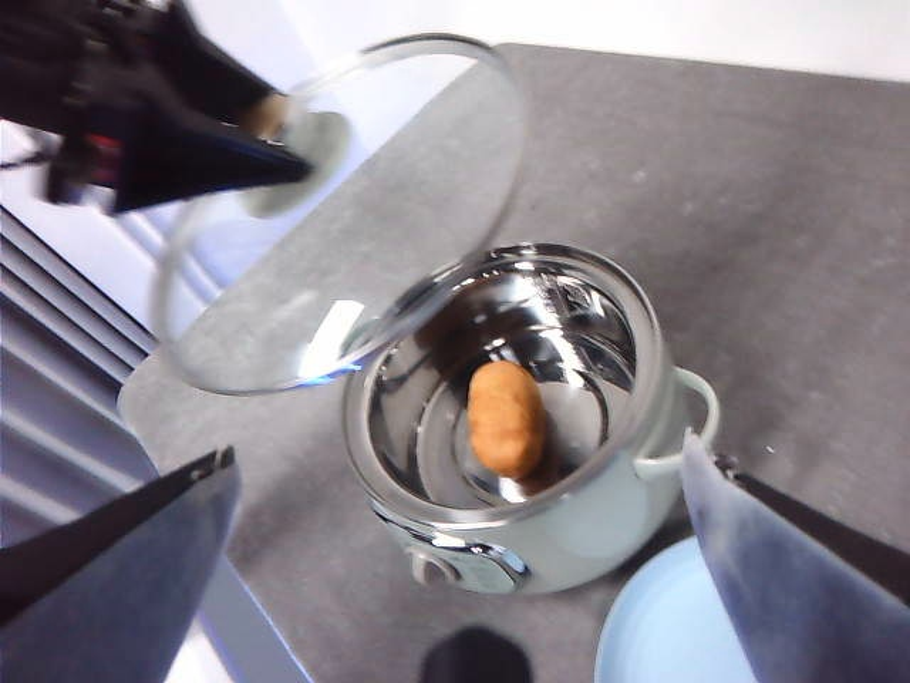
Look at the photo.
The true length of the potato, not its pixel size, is 0.087 m.
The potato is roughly 0.055 m across.
